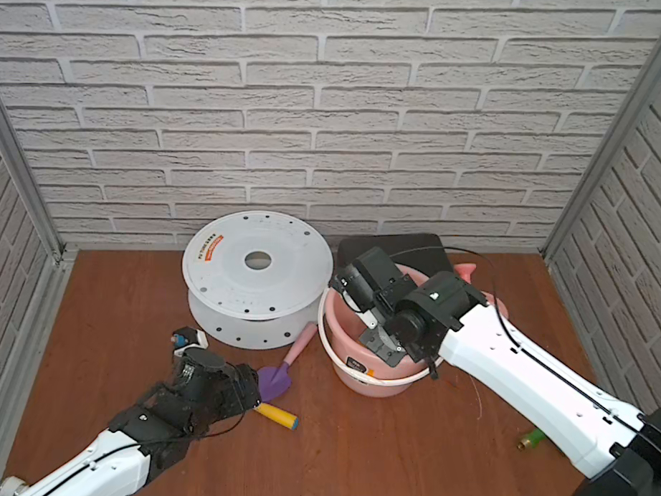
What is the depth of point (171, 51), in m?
0.908
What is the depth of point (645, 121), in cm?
95.6
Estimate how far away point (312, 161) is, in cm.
108.2
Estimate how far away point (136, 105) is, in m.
0.985
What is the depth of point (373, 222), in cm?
121.3
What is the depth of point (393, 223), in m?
1.213
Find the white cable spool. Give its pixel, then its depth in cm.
(253, 281), 104.6 cm
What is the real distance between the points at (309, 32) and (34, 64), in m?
0.491
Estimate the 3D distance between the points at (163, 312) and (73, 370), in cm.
21.3
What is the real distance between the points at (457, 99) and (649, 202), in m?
0.394
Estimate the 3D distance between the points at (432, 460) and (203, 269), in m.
0.566
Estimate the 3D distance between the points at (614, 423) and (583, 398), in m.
0.030
